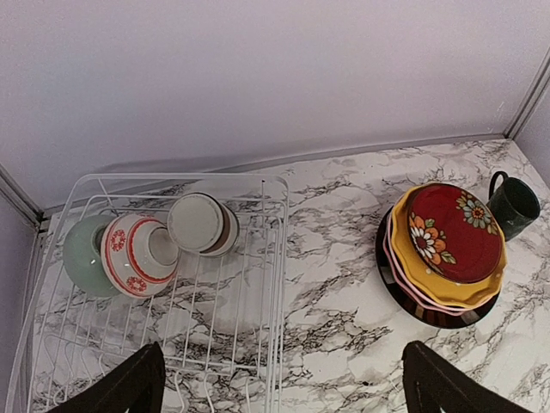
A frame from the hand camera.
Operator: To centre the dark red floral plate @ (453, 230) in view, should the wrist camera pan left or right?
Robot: right
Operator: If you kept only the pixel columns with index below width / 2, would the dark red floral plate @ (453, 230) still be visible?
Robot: no
